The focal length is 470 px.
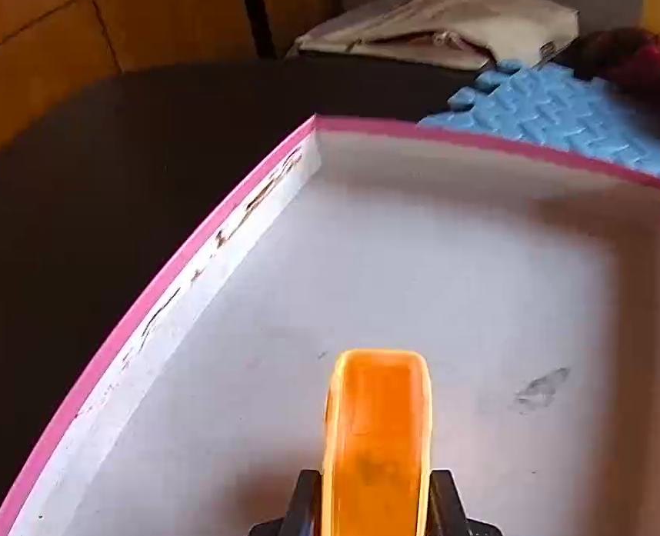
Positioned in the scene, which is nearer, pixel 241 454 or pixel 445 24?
pixel 241 454

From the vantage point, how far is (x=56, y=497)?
0.440ft

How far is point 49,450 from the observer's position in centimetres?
13.4

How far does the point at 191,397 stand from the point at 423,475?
0.10 m

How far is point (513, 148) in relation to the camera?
0.683ft

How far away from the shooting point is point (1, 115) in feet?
2.23

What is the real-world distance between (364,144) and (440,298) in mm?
102

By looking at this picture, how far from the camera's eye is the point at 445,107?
0.34m

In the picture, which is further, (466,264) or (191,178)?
(191,178)

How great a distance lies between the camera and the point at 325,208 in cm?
23.6

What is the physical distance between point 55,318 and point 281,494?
21.0 cm

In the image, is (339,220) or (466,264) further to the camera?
(339,220)

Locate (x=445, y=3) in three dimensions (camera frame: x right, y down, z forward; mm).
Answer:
(161, -413, 626)

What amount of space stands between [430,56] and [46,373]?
1.505ft

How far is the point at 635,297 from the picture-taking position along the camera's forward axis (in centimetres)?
16.4

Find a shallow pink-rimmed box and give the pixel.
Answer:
(507, 151)

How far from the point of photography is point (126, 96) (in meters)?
0.59

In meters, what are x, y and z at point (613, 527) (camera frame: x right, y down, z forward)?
(0.084, 0.074, 0.105)
